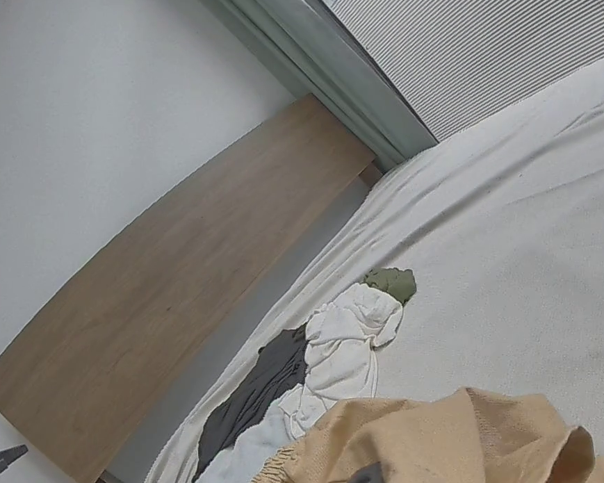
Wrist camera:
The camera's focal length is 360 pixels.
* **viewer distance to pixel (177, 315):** 1.02 meters
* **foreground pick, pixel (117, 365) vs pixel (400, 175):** pixel (117, 365)
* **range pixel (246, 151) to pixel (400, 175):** 0.55 meters
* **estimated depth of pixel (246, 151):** 1.28 meters
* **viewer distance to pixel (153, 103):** 1.27 meters
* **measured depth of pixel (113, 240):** 1.02 meters
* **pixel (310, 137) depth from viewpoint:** 1.41 meters
